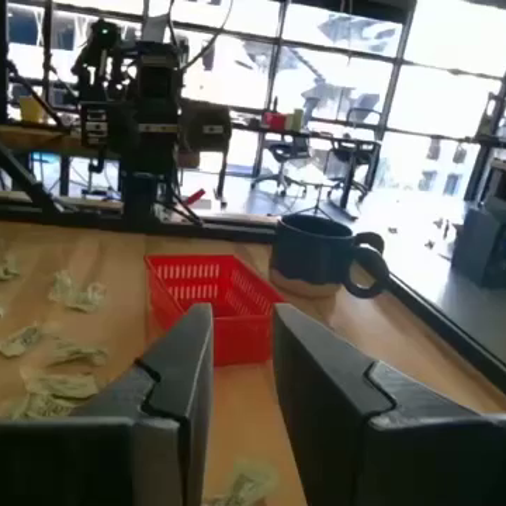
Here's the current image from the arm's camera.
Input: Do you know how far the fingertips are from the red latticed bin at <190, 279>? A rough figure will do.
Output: 42 centimeters.
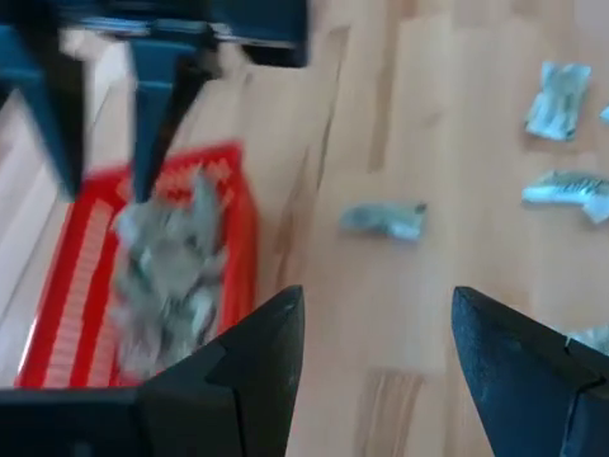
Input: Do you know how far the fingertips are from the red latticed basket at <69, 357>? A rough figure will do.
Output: 20 centimeters.
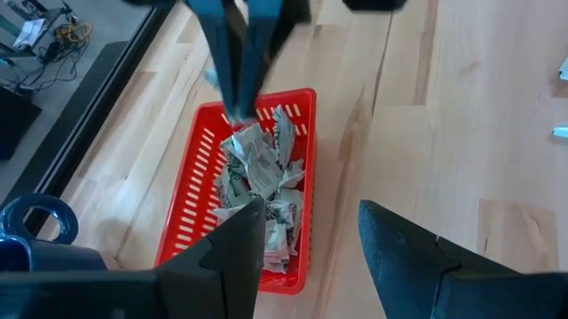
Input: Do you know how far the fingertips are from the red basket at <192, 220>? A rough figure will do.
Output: 16 centimeters.
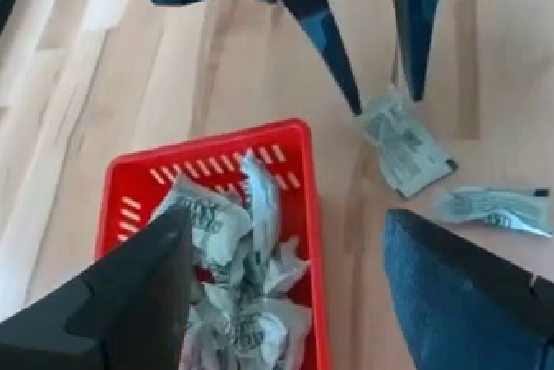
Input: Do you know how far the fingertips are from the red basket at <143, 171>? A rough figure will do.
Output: 19 centimeters.
